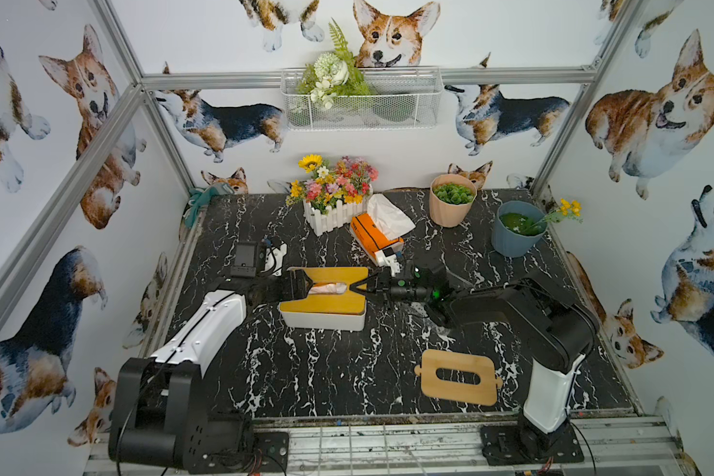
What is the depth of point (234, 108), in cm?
102.8
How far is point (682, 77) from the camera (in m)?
0.73
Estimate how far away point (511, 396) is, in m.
0.82
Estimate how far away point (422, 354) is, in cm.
88.1
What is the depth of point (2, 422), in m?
0.56
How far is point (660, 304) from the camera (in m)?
0.79
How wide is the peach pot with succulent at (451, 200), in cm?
12.6
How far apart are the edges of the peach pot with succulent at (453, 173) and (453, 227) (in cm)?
16.7
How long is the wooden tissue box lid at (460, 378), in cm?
18.7
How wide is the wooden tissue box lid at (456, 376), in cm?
10.6
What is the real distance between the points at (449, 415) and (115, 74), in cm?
113.0
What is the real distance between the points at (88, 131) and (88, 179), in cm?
12.4
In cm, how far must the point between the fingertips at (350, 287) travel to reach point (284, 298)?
16.0
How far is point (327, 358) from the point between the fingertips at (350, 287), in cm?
18.8
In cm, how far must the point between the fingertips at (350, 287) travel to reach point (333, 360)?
19.0
